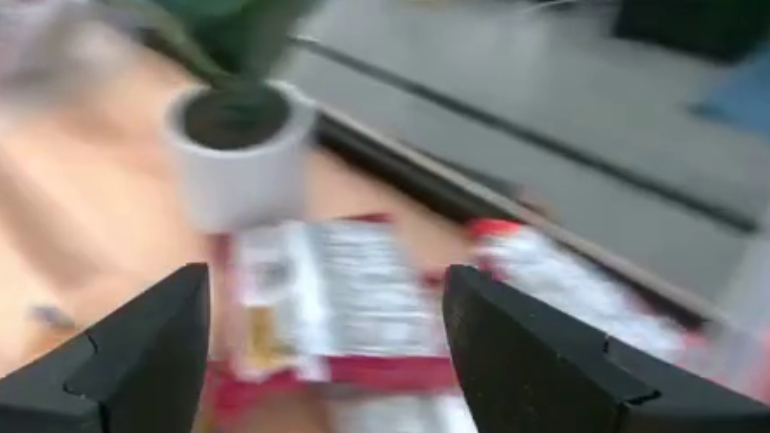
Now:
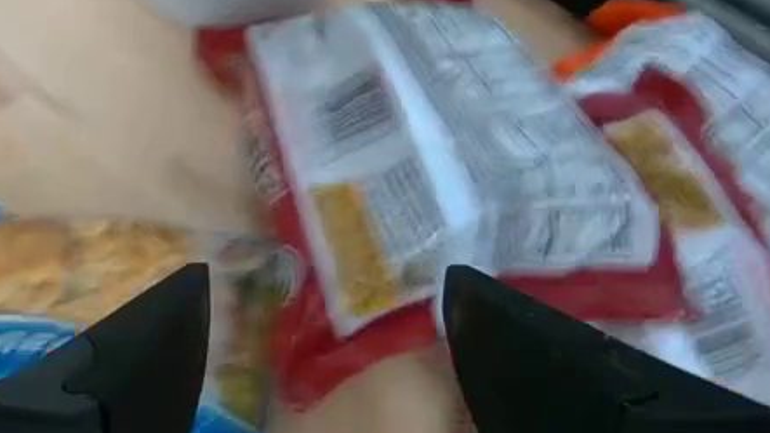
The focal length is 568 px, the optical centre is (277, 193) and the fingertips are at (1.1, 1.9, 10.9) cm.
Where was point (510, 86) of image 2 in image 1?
[370, 259]
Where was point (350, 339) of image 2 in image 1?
[252, 383]
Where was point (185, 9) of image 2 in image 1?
[209, 224]
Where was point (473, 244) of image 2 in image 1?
[324, 335]
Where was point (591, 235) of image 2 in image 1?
[398, 334]
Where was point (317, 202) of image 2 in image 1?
[247, 317]
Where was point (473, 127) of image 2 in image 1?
[339, 278]
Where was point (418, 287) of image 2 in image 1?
[290, 358]
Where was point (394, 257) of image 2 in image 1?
[281, 342]
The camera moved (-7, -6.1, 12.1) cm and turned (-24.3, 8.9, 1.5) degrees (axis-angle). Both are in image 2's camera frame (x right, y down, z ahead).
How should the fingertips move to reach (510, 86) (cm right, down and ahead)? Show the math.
Same point in image 1: (370, 259)
Lens distortion: small
Without the rotation = (370, 259) rotated by (24.3, -8.9, -1.5) degrees = (280, 11)
Shift in x = 280 − 510 = -230 px
Pixels from centre = 280 − 277 = 3 px
Depth = (focal length × move right − pixels from centre × move ahead) / shift = (568 × (-7) − 3 × 12.1) / (-230) = (-3976 − 36.3) / (-230) = -4012.3 / (-230) = 17.4 cm
Right of the camera = (x − centre x) × depth / focal length = (510 − 277) × 17.4 / 568 = 7.1 cm
Down from the camera = (y − centre y) × depth / focal length = (86 − 193) × 17.4 / 568 = -3.3 cm
From the fingertips = (right, down, depth) − fingertips = (7.1, -3.3, 17.4) − (1.1, 1.9, 10.9) = (6.0, -5.2, 6.5) cm
Between the fingers? no
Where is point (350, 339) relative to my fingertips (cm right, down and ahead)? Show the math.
Same point in image 1: (252, 383)
Lens distortion: small
Without the rotation = (252, 383) rotated by (24.3, -8.9, -1.5) degrees = (166, 138)
Shift in y = 138 − 339 = -201 px
Pixels from centre = 138 − 193 = -55 px
Depth = (focal length × move down − pixels from centre × move ahead) / shift = (568 × (-6.1) − (-55) × 12.1) / (-201) = (-3464.8 − (-665.5)) / (-201) = -2799.3 / (-201) = 13.9 cm
Right of the camera = (x − centre x) × depth / focal length = (350 − 277) × 13.9 / 568 = 1.8 cm
Down from the camera = (y − centre y) × depth / focal length = (339 − 193) × 13.9 / 568 = 3.6 cm
From the fingertips = (right, down, depth) − fingertips = (1.8, 3.6, 13.9) − (1.1, 1.9, 10.9) = (0.7, 1.7, 3.0) cm
Between the fingers? no
